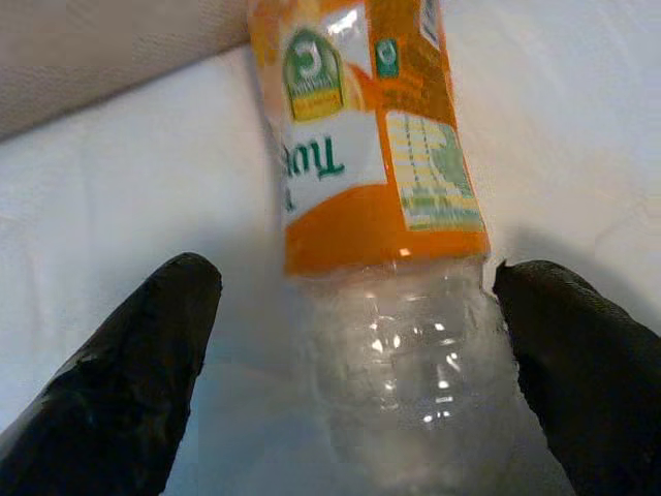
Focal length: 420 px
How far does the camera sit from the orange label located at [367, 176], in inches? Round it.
4 inches.

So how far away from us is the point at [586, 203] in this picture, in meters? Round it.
0.16 meters.

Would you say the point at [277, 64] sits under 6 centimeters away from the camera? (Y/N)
N.

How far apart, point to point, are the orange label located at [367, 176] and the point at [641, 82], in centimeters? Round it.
17 centimeters.

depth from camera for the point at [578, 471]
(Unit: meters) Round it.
0.07 meters.

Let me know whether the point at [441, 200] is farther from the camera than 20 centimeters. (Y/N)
N.

